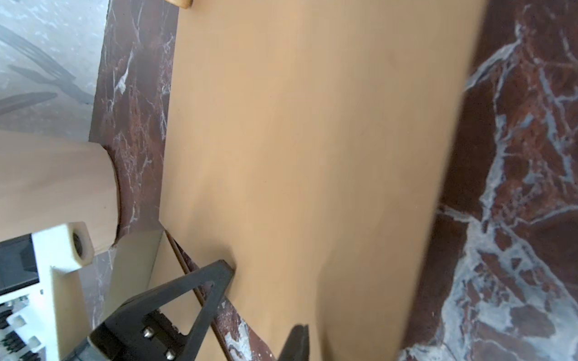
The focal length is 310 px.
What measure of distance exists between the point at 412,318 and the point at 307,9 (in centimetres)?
17.2

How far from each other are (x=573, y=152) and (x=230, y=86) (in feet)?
0.721

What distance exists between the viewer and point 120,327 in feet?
0.748

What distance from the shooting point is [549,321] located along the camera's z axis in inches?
4.22

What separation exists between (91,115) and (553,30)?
2.180ft

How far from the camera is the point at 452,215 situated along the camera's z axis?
131mm

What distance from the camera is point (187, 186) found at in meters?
0.317

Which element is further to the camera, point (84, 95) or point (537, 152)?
point (84, 95)

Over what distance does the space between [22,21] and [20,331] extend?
41.6cm

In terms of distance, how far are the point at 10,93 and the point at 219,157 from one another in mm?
444

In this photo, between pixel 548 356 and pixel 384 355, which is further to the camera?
pixel 384 355

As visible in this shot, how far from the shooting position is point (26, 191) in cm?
39.6

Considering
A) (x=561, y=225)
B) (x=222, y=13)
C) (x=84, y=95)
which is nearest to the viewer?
(x=561, y=225)

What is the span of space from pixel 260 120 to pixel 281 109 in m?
0.025

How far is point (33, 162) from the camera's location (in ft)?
1.357

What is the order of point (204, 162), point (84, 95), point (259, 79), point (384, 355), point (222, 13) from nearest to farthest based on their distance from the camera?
point (384, 355), point (259, 79), point (222, 13), point (204, 162), point (84, 95)

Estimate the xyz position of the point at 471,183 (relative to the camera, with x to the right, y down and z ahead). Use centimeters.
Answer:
(8.0, 0.1, 12.4)

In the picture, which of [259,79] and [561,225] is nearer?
[561,225]

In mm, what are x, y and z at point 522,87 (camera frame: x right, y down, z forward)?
(92, -34, 107)

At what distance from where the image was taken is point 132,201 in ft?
1.434

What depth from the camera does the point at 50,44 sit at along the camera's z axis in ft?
1.626

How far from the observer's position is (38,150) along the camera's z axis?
428 millimetres

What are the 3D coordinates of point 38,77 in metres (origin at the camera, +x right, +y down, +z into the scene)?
(-0.375, -0.148, 0.518)
